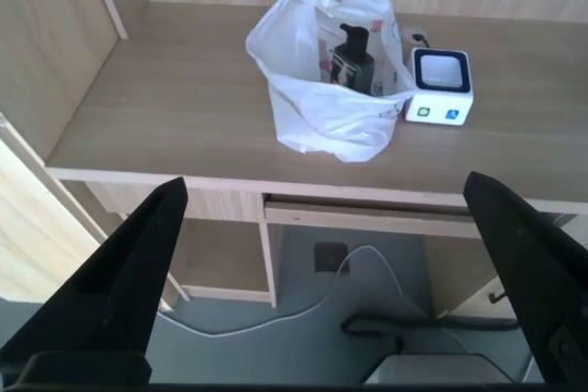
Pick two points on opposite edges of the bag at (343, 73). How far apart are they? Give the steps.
Actual size ≈ 20.9 cm
Opposite edges: (270, 95), (402, 57)
Apparent size = √((402 − 270)² + (95 − 57)²) = 137 px
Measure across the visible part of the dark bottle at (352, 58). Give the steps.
Actual size ≈ 5.8 cm
Opposite edges: (333, 54), (372, 62)
Apparent size = √((372 − 333)² + (62 − 54)²) = 40 px
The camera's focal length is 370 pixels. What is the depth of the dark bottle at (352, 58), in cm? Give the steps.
Distance = focal length × actual size ÷ apparent size = 370 × 5.8 ÷ 40 = 53.6 cm
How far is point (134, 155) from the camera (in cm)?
53.7
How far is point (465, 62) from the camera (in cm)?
56.1
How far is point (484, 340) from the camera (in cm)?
105.1
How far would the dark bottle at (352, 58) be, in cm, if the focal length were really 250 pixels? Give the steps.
Distance = focal length × actual size ÷ apparent size = 250 × 5.8 ÷ 40 = 36.2 cm
